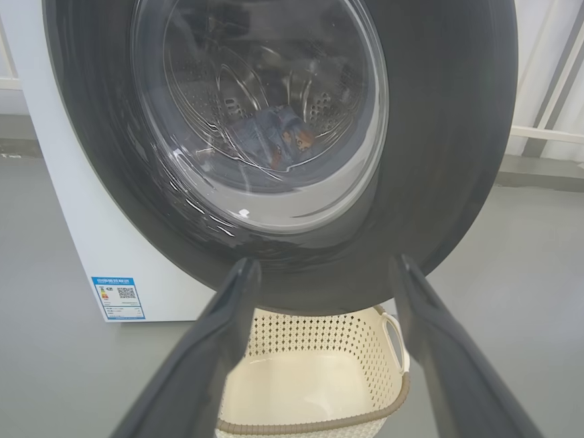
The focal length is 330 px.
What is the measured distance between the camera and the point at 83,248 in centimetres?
53.3

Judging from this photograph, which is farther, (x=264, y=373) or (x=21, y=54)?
(x=264, y=373)

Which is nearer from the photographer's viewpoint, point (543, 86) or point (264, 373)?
point (264, 373)

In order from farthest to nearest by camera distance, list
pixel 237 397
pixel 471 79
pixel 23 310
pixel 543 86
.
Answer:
pixel 543 86
pixel 23 310
pixel 237 397
pixel 471 79

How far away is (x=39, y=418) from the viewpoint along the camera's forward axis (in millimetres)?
507

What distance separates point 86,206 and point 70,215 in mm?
29

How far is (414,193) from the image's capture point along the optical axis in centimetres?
27.4

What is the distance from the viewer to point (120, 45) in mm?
363

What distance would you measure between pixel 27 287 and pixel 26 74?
503 mm

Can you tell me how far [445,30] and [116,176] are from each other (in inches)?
15.84

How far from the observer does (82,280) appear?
0.739 meters

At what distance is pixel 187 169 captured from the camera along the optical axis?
45.2 cm

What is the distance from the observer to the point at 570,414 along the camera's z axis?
0.502m

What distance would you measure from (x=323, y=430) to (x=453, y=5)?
420mm

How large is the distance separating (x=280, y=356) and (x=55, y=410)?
1.116ft

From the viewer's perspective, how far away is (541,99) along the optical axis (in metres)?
1.286

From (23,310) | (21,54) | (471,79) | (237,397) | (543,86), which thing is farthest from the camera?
(543,86)

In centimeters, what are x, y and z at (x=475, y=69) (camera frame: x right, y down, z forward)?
(12.4, -10.2, 20.4)

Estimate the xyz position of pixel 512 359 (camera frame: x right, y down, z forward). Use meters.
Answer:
(0.432, 0.281, 0.597)

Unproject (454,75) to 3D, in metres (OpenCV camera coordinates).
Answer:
(0.116, -0.102, 0.217)

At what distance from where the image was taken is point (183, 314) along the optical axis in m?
0.623

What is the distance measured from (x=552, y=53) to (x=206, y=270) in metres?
1.589
